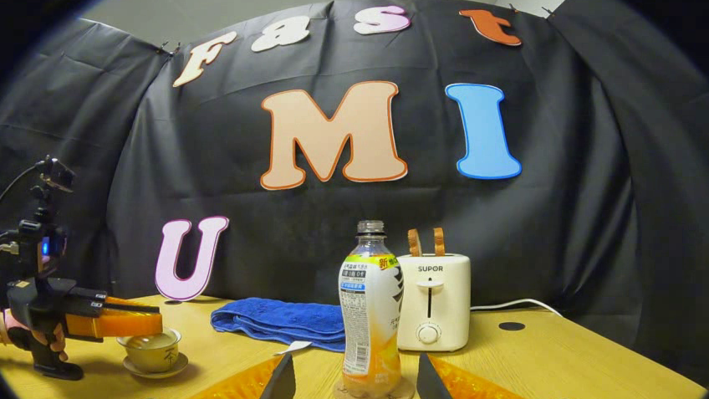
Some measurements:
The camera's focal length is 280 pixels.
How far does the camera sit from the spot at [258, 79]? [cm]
76.2 centimetres

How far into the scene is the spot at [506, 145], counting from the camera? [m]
0.592 metres

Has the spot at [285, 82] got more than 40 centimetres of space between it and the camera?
Yes

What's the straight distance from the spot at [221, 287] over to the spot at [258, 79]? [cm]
76.5 centimetres

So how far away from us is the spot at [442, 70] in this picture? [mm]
651 millimetres

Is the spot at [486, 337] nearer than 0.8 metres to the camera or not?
Yes

